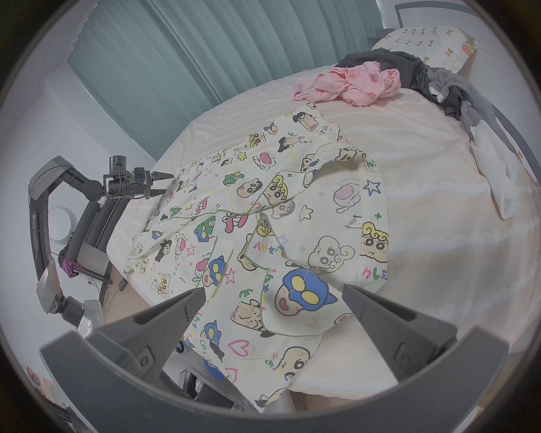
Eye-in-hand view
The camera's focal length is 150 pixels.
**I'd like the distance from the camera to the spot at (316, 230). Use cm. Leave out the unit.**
16.9

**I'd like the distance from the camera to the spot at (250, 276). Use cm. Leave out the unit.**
16.9

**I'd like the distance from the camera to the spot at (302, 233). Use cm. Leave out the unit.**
17.3

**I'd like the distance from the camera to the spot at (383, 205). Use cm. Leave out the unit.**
15.0

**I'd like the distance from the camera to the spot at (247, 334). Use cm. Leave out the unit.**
12.7

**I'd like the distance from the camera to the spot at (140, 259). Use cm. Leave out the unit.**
31.3

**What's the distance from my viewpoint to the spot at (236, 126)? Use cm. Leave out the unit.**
50.5

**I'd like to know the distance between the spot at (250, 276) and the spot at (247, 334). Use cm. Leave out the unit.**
6.6

